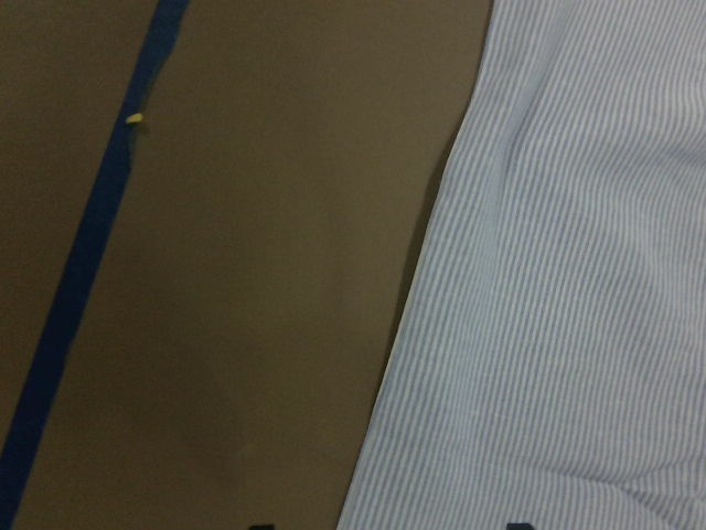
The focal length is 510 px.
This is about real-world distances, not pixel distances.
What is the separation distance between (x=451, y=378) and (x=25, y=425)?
0.137 metres

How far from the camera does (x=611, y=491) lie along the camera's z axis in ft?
0.613

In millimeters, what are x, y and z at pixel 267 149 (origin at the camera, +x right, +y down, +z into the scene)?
(-30, -41, 177)

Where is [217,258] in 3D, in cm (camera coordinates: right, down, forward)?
(-4.5, -0.3, 17.1)

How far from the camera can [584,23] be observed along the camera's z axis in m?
0.202

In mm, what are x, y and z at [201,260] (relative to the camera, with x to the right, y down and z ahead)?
(-51, -3, 170)

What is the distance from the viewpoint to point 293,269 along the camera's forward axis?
0.575 ft

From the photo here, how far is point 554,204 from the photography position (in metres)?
0.192

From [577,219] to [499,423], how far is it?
0.267 feet

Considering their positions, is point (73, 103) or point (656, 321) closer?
point (73, 103)

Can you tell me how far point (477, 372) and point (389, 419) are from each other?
35 mm

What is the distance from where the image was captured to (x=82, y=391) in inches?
6.34

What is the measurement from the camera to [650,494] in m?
0.189

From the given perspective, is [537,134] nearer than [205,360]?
No

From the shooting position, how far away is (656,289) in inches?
7.74

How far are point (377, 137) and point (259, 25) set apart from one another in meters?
0.057

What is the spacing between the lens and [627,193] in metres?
0.198

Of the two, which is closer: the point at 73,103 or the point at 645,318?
the point at 73,103

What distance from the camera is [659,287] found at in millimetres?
197

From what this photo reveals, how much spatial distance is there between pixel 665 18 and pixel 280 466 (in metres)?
0.229

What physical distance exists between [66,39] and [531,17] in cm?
16.6
